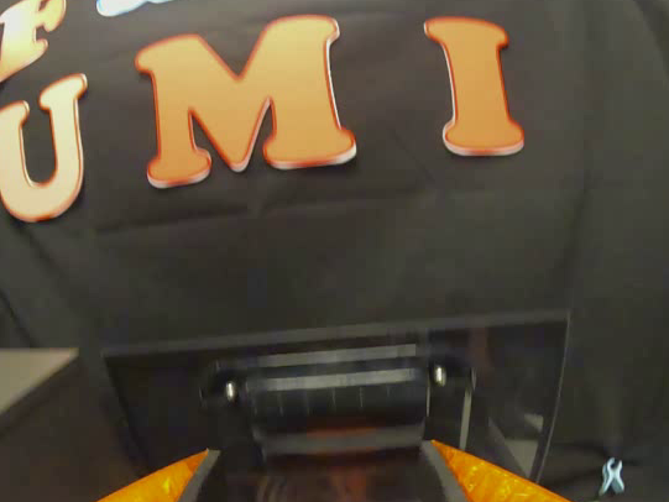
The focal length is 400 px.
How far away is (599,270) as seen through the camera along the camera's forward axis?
2.392 ft

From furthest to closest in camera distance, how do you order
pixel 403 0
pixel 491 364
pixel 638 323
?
1. pixel 638 323
2. pixel 403 0
3. pixel 491 364

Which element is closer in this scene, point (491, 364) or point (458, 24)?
point (491, 364)

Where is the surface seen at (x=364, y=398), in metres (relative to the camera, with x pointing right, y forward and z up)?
(0.023, 0.280, -0.126)

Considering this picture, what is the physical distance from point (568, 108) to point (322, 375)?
777 millimetres

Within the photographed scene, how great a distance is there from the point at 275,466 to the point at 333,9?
0.83 meters

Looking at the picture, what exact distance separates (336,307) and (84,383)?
0.49 metres

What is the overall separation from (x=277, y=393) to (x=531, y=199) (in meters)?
0.65

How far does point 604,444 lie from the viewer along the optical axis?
0.83 meters

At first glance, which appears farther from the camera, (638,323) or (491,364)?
(638,323)

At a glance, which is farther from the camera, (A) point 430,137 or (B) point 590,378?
(B) point 590,378

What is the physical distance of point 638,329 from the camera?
75.5 centimetres

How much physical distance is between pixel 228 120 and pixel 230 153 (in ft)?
0.24

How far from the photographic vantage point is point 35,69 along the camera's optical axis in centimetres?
61.2

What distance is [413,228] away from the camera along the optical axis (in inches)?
27.70

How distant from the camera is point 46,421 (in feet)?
0.77

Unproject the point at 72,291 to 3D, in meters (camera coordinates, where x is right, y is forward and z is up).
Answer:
(-0.556, 0.711, -0.086)

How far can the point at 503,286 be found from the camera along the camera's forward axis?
0.73 m

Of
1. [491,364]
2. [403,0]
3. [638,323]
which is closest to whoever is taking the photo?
[491,364]

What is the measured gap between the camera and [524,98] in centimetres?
66.8

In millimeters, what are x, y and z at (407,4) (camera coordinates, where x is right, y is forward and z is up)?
(150, 634, 570)

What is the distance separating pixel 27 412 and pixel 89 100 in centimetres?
69.9

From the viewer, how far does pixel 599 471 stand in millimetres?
861
